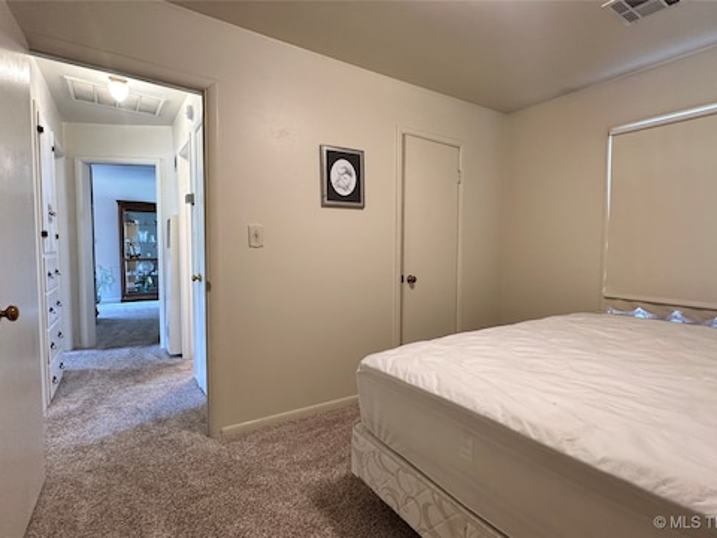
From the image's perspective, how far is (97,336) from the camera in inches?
201

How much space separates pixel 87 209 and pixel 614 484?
540 centimetres

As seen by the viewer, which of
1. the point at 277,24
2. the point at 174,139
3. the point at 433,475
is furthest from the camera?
the point at 174,139

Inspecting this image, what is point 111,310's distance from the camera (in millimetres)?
7401

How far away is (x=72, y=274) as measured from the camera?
4.53 m

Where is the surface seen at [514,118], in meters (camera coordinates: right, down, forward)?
(1.48, -1.41, 3.39)

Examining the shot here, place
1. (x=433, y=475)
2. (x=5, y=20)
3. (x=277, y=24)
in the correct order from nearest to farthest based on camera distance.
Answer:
1. (x=433, y=475)
2. (x=5, y=20)
3. (x=277, y=24)

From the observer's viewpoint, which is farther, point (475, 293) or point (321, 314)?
point (475, 293)

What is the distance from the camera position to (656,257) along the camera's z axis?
7.80 feet

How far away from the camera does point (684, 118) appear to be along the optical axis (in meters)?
2.20

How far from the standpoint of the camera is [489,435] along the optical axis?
1.04 m

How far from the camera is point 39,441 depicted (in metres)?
1.86

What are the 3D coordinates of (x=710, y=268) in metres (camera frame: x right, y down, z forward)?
(2.20, 0.00, 2.10)

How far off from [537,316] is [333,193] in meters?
2.09

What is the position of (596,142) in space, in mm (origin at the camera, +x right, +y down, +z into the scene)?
(1853, -978, 2717)

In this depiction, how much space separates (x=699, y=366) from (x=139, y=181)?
8.87m

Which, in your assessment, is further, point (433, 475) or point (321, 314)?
point (321, 314)

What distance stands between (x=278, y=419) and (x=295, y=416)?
0.36 ft

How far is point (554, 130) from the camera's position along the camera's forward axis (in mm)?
3023

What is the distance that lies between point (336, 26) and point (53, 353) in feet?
10.3

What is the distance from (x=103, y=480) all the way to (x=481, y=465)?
6.09 feet

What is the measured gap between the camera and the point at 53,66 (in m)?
3.04

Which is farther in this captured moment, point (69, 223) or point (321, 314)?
point (69, 223)
